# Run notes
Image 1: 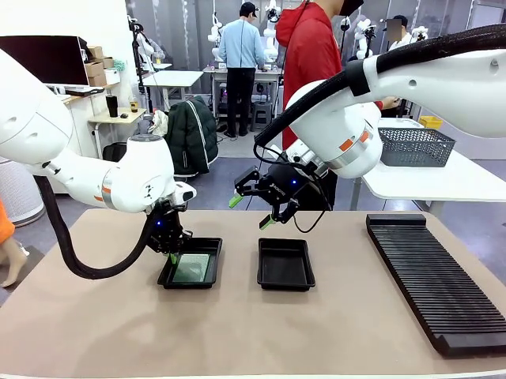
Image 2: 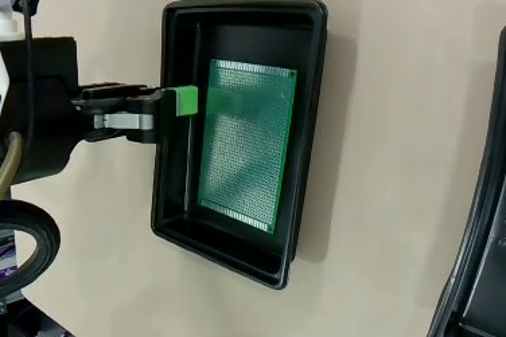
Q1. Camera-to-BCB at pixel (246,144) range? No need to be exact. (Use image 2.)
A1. Approx. 353 millimeters.

